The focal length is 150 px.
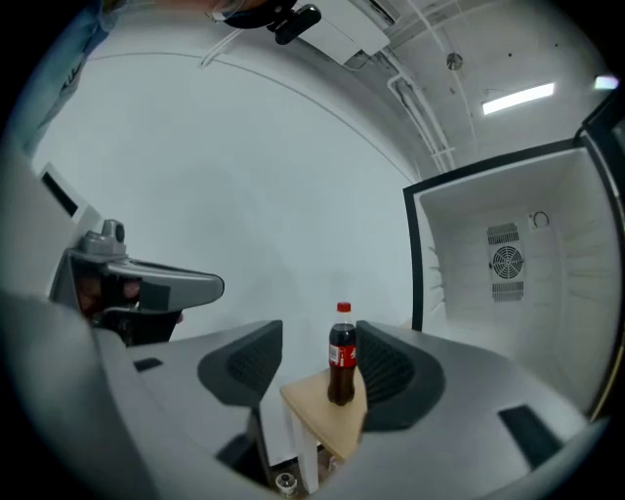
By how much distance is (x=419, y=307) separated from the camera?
0.776 feet

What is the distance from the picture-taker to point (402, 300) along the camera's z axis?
103.2 centimetres

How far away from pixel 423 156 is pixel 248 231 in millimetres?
3234

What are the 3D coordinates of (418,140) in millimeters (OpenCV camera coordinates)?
(1696, -1792, 1806)

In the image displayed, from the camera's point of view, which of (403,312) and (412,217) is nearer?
(412,217)

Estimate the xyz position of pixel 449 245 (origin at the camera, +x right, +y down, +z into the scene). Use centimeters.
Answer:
(38.6, -0.8, 33.8)

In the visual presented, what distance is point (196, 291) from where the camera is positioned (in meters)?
0.10

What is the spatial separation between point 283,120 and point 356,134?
2.139 ft

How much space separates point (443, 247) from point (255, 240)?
577 millimetres

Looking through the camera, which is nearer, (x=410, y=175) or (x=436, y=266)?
(x=436, y=266)

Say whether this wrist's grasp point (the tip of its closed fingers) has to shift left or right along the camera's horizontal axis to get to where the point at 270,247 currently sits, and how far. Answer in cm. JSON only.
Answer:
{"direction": "left", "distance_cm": 14.9}

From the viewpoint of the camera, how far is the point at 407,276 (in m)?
1.12

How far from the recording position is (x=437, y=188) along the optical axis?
0.735 ft

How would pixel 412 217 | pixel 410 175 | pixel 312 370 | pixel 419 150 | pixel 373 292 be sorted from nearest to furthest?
pixel 412 217, pixel 312 370, pixel 373 292, pixel 410 175, pixel 419 150

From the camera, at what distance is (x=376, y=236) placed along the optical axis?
88.6 cm

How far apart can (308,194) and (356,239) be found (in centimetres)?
34.9

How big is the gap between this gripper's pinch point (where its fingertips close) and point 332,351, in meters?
0.21

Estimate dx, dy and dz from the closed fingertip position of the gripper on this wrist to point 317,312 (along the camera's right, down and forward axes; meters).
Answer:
(0.016, 0.212, 0.468)

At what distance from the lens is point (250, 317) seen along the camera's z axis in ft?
1.40

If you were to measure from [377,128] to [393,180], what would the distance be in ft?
2.03

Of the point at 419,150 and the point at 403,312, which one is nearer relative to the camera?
the point at 403,312

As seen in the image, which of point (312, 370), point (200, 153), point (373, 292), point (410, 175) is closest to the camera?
point (200, 153)

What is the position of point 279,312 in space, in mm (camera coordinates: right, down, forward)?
(-126, 226, 484)

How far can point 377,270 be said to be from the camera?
0.85 metres

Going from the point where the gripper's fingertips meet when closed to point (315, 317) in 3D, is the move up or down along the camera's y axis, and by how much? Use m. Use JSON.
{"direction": "down", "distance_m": 0.229}

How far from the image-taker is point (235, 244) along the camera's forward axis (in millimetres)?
434

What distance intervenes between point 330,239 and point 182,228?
1.836ft
